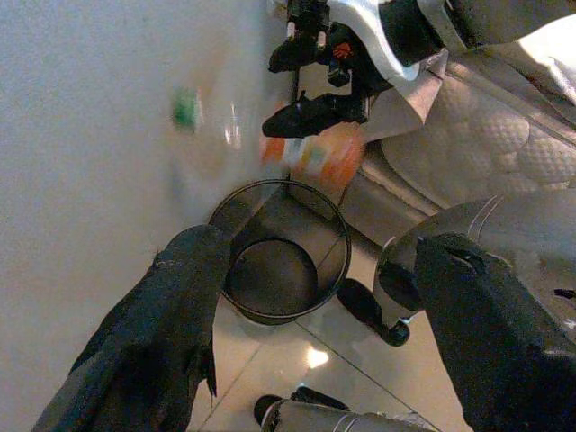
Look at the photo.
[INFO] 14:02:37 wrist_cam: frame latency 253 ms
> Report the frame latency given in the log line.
The frame latency is 253 ms.
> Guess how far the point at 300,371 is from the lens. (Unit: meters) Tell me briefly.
Roughly 0.772 meters.
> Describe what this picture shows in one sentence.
A robot gripper hovers over a dark round bin on a shiny tiled floor, beside a pale wall and some quilted fabric.
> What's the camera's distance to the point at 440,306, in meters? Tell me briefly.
About 0.090 meters from the camera.
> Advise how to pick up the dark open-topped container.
Grip it by the rim and lift it slowly, keeping it upright.
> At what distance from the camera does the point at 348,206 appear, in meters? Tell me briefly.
I'd estimate 0.839 meters.
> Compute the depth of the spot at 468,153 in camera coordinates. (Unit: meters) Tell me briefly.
It's 0.514 meters away.
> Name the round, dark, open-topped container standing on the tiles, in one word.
Bin
